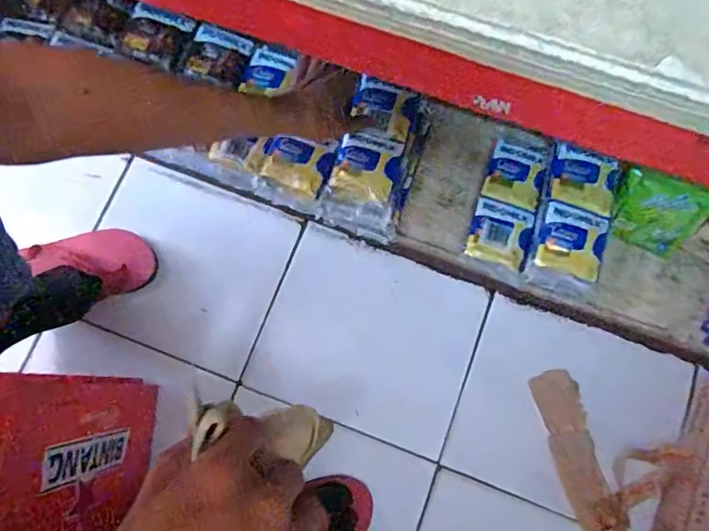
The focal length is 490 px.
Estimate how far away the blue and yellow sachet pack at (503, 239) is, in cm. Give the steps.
Endpoints: (469, 225), (530, 244)
Actual span ≈ 8.2 cm
Apparent span = √((530 − 469)² + (244 − 225)²) = 64 px
Depth = focal length × actual span / apparent span = 490 × 8.2 / 64 = 62.8 cm
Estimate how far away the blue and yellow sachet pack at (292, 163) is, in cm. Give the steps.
Endpoints: (263, 149), (332, 165)
Actual span ≈ 9.2 cm
Apparent span = √((332 − 263)² + (165 − 149)²) = 71 px
Depth = focal length × actual span / apparent span = 490 × 9.2 / 71 = 63.5 cm
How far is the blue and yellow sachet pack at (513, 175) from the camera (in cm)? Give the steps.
Endpoints: (525, 147), (507, 204)
Actual span ≈ 7.9 cm
Apparent span = √((525 − 507)² + (204 − 147)²) = 60 px
Depth = focal length × actual span / apparent span = 490 × 7.9 / 60 = 64.5 cm
